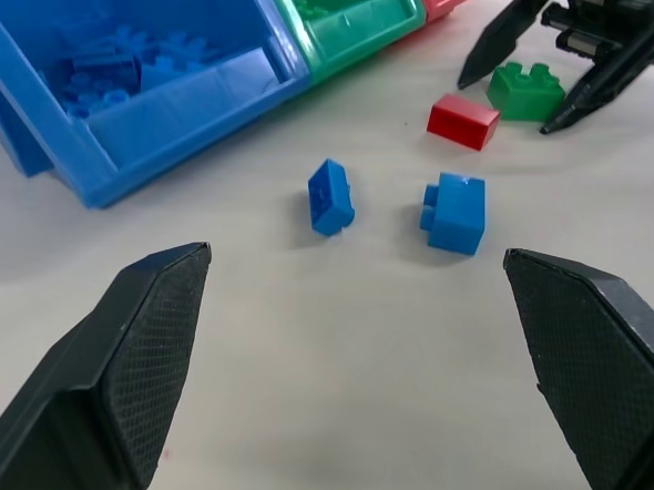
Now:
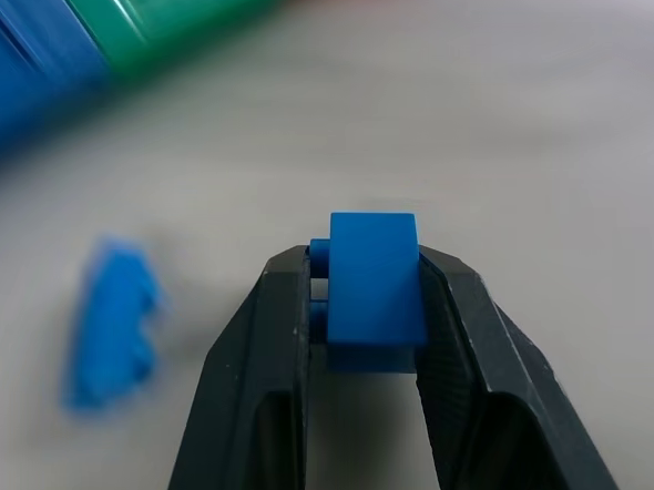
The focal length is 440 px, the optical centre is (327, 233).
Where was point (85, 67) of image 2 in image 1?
[302, 79]
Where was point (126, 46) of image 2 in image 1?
[321, 69]
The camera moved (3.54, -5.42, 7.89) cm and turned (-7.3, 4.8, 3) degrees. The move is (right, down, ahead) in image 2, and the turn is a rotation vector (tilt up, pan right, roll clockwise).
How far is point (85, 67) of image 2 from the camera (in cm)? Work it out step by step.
Same point in image 1: (302, 79)
Lens distortion: small
Without the rotation = (302, 79) rotated by (7.3, -4.8, -3) degrees = (252, 14)
Parallax in x = 252 - 85 = 167 px
Pixels from centre = 252 - 327 = -75 px
Depth = (focal length * move right - pixels from centre * move ahead) / parallax = (440 * 3.54 - (-75) * 7.89) / 167 = (1557.6 - (-591.75)) / 167 = 2149.35 / 167 = 12.9 cm
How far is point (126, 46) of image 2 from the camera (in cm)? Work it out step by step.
Same point in image 1: (321, 69)
Lens distortion: small
Without the rotation = (321, 69) rotated by (7.3, -4.8, -3) degrees = (272, 2)
Parallax in x = 272 - 126 = 146 px
Pixels from centre = 272 - 327 = -55 px
Depth = (focal length * move right - pixels from centre * move ahead) / parallax = (440 * 3.54 - (-55) * 7.89) / 146 = (1557.6 - (-433.95)) / 146 = 1991.55 / 146 = 13.6 cm
